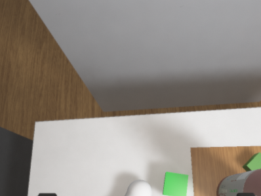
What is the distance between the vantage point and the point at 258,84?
90.6 cm

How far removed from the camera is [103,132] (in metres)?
0.444

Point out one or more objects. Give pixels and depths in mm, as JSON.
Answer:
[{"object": "block", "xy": [175, 185], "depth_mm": 353}]

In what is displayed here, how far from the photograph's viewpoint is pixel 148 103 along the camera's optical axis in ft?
3.532

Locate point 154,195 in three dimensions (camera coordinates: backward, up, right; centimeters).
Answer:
(-38.5, -17.5, 4.3)

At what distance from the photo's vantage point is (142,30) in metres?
0.607

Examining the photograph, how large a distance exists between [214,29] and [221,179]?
1.325 feet

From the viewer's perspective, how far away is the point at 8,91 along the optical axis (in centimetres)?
126.8

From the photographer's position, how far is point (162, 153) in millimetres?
413

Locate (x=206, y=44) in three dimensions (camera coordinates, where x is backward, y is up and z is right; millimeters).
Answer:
(-662, 158, 227)

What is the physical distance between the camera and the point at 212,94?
3.242 feet

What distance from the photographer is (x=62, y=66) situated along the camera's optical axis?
4.249 feet

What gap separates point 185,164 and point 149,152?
71 millimetres
